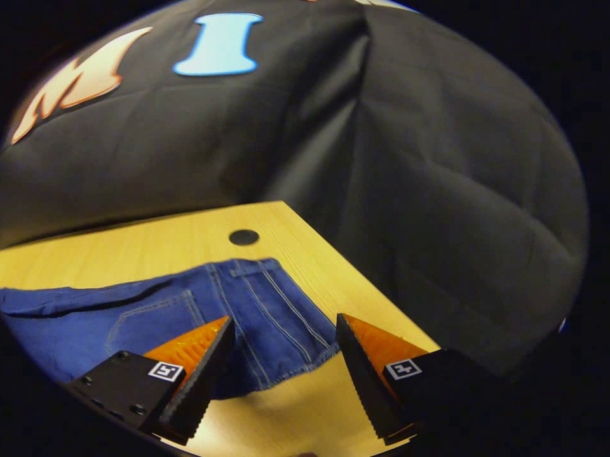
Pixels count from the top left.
The point at (386,270) appears at a camera distance of sixty-six centimetres.
The z-distance from the camera to the point at (387,105) is forty-six centimetres.
The distance between the camera and the point at (316,362) comes out to fifteen centimetres.
Between the point at (304,139) and the point at (407,244), the greater distance from the camera belongs to the point at (407,244).
